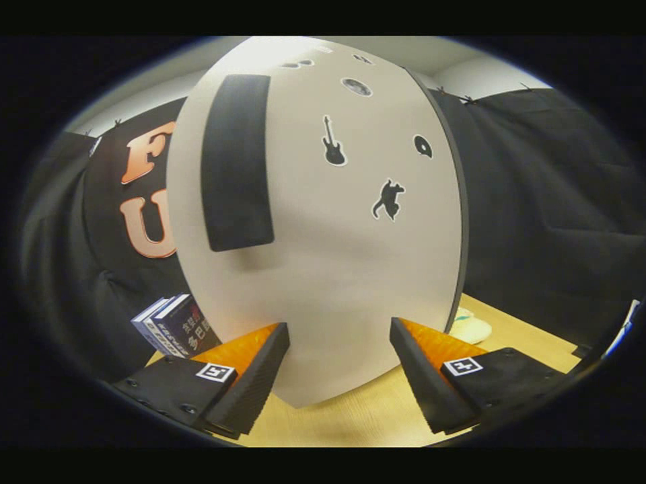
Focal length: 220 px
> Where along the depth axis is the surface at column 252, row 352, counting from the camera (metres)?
approximately 0.106 m
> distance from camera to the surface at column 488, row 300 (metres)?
approximately 0.913 m
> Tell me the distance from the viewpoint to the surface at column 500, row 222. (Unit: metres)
approximately 0.855 m
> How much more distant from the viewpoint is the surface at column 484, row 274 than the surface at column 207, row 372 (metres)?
approximately 0.847 m
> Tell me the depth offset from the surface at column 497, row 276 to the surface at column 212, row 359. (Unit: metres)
approximately -0.788 m
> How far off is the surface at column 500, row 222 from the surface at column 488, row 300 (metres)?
approximately 0.489 m
